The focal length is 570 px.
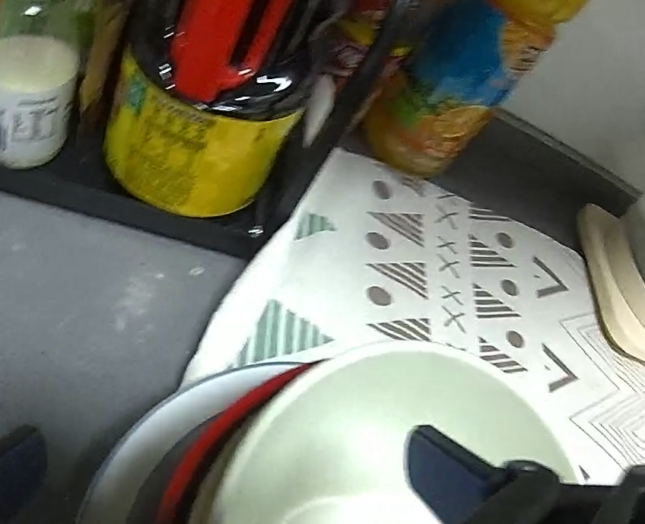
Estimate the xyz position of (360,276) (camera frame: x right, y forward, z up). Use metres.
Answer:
(0.026, 0.375, -0.009)

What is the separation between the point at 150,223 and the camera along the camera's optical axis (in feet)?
1.025

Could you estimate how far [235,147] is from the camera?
274 millimetres

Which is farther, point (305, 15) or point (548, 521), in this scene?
point (305, 15)

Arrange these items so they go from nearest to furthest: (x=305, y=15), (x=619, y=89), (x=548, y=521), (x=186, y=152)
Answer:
(x=548, y=521)
(x=305, y=15)
(x=186, y=152)
(x=619, y=89)

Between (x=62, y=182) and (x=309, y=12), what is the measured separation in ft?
0.534

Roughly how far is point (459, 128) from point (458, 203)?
0.072m

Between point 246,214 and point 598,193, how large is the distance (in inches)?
16.71

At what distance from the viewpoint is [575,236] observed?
20.88 inches

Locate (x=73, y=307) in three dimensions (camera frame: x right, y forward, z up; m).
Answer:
(-0.131, 0.278, -0.024)

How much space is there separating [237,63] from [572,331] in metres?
0.358

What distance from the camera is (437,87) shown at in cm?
39.4

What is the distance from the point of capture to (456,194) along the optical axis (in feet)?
1.547

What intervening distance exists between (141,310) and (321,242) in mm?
132

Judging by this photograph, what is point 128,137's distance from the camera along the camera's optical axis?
0.279 meters

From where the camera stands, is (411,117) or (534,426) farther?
(411,117)

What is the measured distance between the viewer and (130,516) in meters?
0.194

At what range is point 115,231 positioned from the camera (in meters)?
0.315

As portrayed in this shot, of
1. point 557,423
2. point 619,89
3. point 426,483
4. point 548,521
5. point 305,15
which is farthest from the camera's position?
point 619,89

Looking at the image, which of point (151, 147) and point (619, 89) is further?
point (619, 89)

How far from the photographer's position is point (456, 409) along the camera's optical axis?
199mm

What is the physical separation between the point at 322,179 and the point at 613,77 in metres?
0.316

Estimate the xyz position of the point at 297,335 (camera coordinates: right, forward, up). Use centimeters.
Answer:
(-1.5, 32.8, -4.2)
